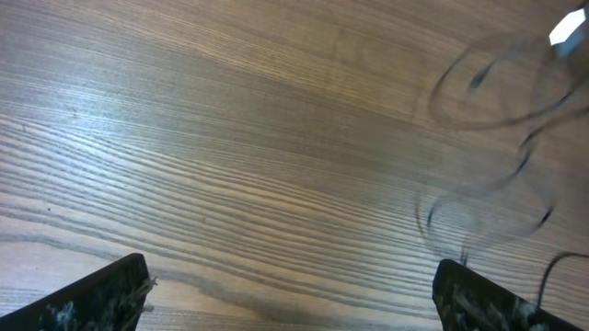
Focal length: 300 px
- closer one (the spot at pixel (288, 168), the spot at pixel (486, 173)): spot at pixel (288, 168)
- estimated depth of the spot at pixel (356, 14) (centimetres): 40.7
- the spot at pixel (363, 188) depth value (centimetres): 37.0
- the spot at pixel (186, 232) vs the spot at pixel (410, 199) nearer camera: spot at pixel (186, 232)
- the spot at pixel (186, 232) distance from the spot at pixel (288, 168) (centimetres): 13.0
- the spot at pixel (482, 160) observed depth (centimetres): 42.5
